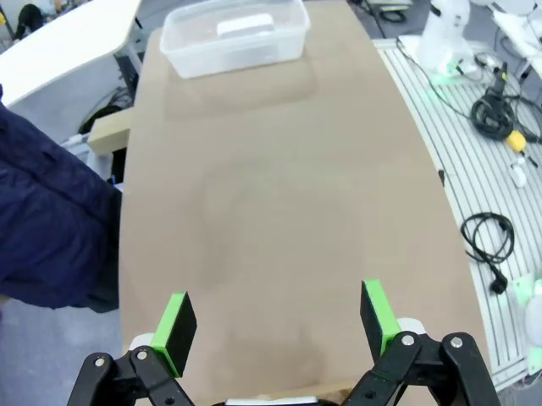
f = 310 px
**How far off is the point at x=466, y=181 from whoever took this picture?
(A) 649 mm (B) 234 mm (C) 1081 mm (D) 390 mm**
A

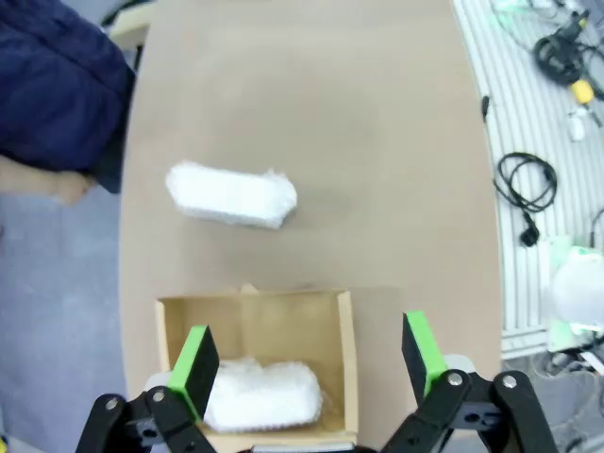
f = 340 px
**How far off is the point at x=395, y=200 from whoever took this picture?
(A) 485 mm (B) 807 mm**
A

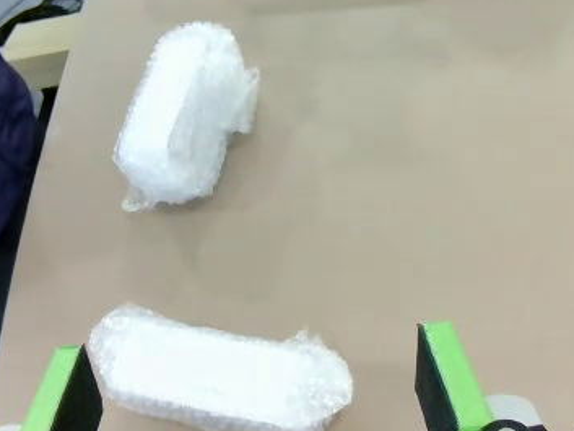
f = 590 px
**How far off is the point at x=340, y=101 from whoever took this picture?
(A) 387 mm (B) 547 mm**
B

